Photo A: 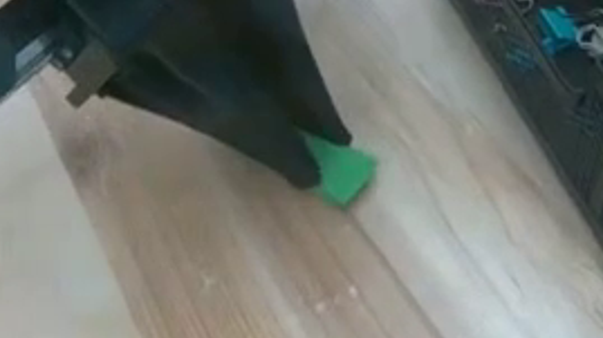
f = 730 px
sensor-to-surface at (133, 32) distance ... 20.2 cm
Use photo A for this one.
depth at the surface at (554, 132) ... 22.3 cm
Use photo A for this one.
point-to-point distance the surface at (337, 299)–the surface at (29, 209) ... 11.5 cm
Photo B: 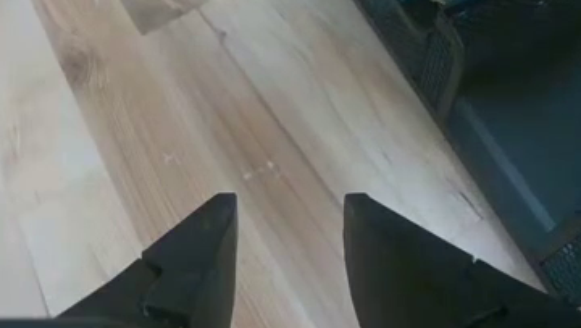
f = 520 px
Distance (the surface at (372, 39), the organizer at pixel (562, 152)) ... 9.4 cm
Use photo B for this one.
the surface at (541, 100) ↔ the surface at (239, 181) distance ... 13.2 cm
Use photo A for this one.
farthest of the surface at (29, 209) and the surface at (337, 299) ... the surface at (29, 209)
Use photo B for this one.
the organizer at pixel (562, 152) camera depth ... 22.0 cm
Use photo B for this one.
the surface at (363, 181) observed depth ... 22.1 cm
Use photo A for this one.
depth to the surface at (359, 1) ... 29.1 cm
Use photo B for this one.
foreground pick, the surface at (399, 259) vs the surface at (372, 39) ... the surface at (399, 259)
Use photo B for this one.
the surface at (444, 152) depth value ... 22.5 cm
